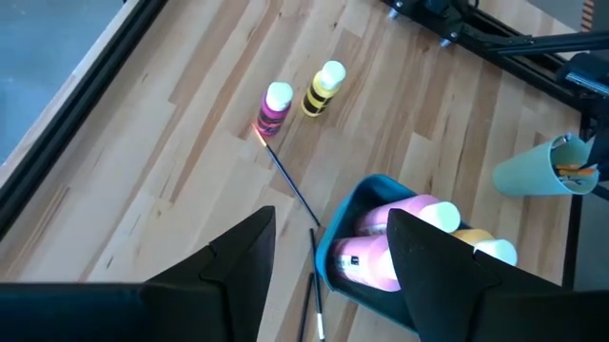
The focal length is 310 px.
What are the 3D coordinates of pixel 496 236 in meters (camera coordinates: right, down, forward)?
(0.296, 0.098, 0.475)

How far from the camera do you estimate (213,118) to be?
1.342 feet

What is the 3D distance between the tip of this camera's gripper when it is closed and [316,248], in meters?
0.305

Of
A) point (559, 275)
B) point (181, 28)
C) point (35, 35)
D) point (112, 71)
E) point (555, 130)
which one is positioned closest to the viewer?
point (112, 71)

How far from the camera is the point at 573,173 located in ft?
1.329

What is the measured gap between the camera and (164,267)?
0.356 m

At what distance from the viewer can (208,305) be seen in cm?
4.9

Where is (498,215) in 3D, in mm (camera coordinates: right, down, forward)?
(304, 66, 484)

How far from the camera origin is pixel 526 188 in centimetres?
44.5

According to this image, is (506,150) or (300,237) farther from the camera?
(506,150)

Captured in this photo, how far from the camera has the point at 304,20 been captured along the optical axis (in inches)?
18.86

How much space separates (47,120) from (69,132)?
24 mm

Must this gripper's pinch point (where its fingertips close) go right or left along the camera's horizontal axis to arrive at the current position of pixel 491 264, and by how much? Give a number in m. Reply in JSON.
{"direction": "right", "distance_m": 0.030}

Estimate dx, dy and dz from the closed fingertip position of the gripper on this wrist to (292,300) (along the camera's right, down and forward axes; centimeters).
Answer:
(-2.7, 13.9, 27.3)

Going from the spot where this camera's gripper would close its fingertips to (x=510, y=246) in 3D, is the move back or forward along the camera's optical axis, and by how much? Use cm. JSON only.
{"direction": "forward", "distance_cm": 16.9}

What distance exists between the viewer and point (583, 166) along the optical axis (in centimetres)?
38.0

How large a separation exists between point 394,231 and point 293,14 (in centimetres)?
46.4

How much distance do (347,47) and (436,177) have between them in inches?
9.71

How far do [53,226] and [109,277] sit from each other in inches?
3.30

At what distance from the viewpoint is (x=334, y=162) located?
437 mm

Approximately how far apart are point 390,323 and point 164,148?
371 mm

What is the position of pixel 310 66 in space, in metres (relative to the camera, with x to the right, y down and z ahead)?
(0.007, -0.162, 0.463)

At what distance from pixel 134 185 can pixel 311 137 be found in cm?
23.4

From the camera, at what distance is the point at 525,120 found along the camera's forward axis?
0.544m

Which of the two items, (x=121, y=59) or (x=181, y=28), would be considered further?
(x=181, y=28)

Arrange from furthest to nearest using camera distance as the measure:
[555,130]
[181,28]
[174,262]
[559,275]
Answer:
[555,130] > [559,275] > [181,28] > [174,262]

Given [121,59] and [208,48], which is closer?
[121,59]
